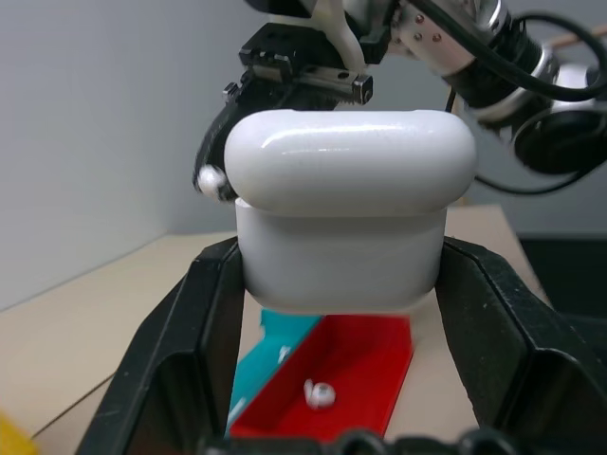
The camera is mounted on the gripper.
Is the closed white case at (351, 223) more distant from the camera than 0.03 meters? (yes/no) Yes
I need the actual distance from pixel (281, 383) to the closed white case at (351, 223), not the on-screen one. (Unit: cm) 20.6 centimeters
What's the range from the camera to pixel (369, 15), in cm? 20.9 centimeters
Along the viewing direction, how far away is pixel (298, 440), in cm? 4.7 centimeters
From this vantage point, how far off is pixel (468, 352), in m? 0.076 meters
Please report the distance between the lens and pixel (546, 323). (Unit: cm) 6.1 centimeters
